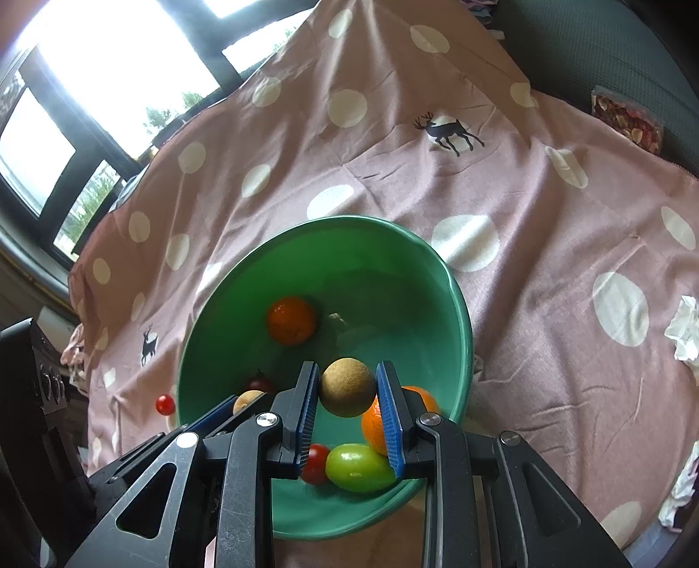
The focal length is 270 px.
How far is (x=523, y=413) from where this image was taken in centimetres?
13.7

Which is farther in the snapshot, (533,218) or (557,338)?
(533,218)

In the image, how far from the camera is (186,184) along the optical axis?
43.2 centimetres

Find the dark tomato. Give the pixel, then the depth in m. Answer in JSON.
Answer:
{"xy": [260, 385], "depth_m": 0.214}

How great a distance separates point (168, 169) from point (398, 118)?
1.525 ft

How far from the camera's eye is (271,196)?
397 mm

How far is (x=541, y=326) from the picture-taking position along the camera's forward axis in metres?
0.16

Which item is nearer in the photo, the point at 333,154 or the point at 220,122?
the point at 333,154

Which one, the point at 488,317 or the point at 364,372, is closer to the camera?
the point at 364,372

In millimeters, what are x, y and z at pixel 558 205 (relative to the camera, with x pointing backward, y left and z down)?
(-203, -216, -98)

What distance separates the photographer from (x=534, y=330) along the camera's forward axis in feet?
0.53

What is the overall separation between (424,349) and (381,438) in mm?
70

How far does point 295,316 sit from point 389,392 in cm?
13.3

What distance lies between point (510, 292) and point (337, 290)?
0.470 ft

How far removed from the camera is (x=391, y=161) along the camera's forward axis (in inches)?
13.14

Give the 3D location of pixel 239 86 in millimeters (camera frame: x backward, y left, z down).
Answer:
(-788, 451, -886)

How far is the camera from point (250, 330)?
0.23 meters

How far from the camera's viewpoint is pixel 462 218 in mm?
239
